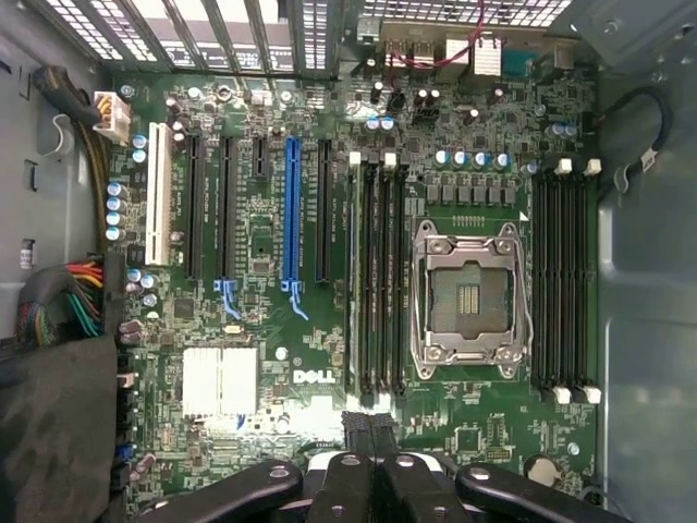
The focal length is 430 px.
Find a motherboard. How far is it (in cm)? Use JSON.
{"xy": [342, 245], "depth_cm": 28.3}
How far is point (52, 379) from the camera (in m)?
0.188
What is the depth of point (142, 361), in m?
0.271
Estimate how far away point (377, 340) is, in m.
0.281
